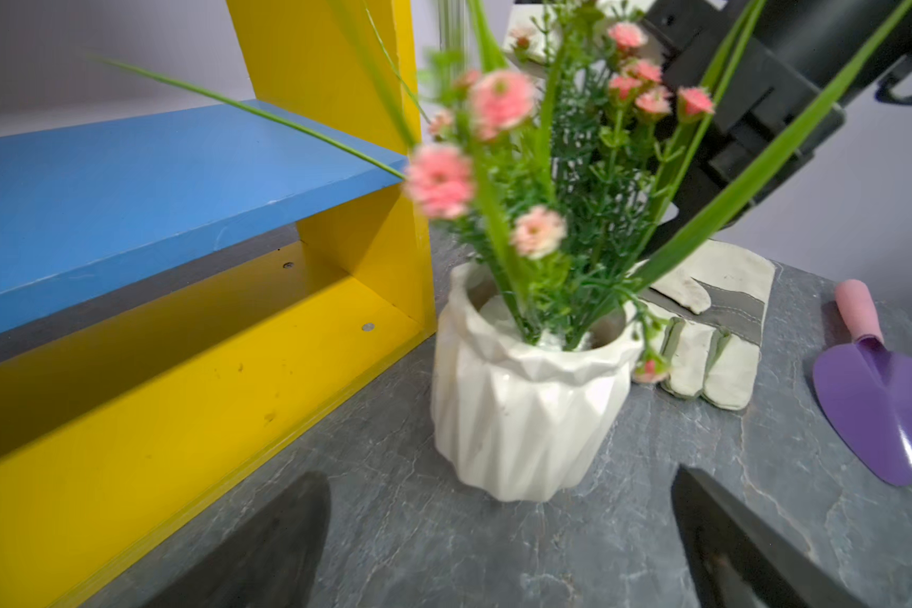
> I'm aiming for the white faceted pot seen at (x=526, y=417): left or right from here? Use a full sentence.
With respect to the fingers, the white faceted pot seen at (x=526, y=417) is located on the right.
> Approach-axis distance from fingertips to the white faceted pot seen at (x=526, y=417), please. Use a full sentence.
Counting only the direction the gripper points, the white faceted pot seen at (x=526, y=417) is ahead of the jaw tips by 3.3cm.
